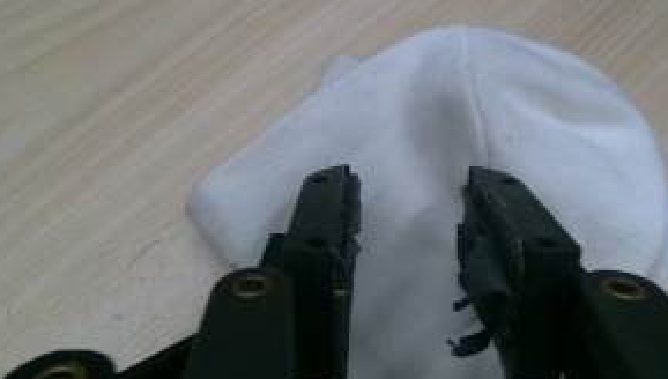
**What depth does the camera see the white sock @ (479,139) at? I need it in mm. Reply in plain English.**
The white sock @ (479,139) is at a depth of 90 mm.

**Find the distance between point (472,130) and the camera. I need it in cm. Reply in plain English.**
The depth of point (472,130) is 9.0 cm.

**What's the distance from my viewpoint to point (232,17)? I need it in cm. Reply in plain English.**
In this image, the depth of point (232,17) is roughly 15.2 cm.

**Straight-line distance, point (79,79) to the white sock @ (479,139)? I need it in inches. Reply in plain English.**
The straight-line distance between point (79,79) and the white sock @ (479,139) is 4.5 in.

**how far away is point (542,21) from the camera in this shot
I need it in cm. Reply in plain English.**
The camera sees point (542,21) at a depth of 14.4 cm.

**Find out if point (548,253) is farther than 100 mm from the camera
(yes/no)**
no

